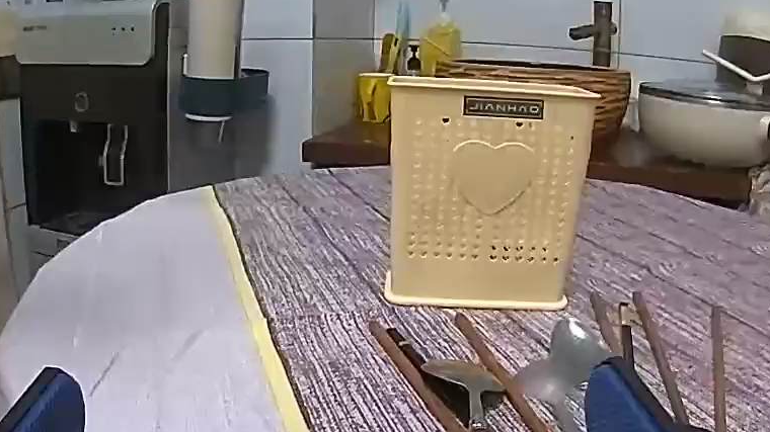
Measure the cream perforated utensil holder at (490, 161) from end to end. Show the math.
Real size ≈ 12.9 cm
Edges: (392, 189), (579, 198)
Apparent size = √((579 - 392)² + (198 - 189)²) = 187 px
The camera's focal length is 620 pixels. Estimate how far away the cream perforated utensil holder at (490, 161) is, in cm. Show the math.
Depth = focal length · real size / apparent size = 620 · 12.9 / 187 = 42.8 cm
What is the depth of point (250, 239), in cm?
55.9
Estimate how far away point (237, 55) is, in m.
0.993
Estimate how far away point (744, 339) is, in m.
0.359
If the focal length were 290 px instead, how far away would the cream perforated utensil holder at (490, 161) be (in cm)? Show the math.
Depth = focal length · real size / apparent size = 290 · 12.9 / 187 = 20.0 cm
